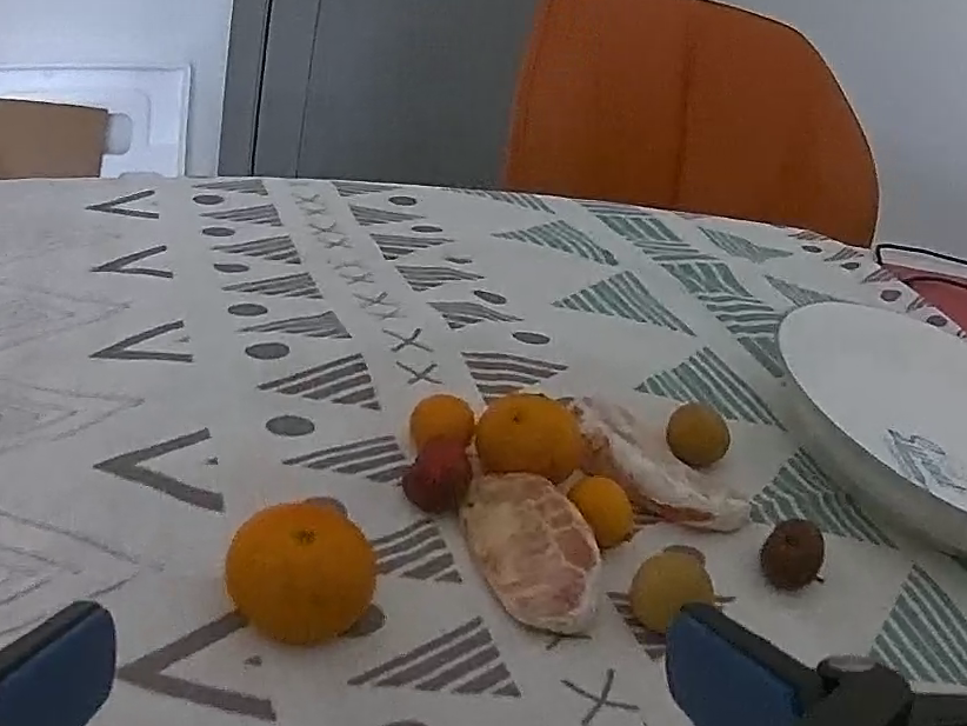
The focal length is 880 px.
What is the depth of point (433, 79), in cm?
174.6
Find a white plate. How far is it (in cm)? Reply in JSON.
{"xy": [947, 433], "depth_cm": 41.0}
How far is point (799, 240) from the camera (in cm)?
66.1
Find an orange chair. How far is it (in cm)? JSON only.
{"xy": [692, 107], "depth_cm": 89.6}
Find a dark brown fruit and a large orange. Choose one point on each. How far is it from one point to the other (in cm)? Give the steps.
Dark brown fruit: at (792, 554), depth ≈ 29.5 cm
Large orange: at (300, 572), depth ≈ 23.8 cm
Offset in the image plane ≈ 17.1 cm
Depth offset = 29.5 − 23.8 = 5.7 cm
Straight-line distance = √(offset in the image plane² + depth offset²) = √(17.1² + 5.7²) = 18.0 cm
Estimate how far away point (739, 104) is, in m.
0.896
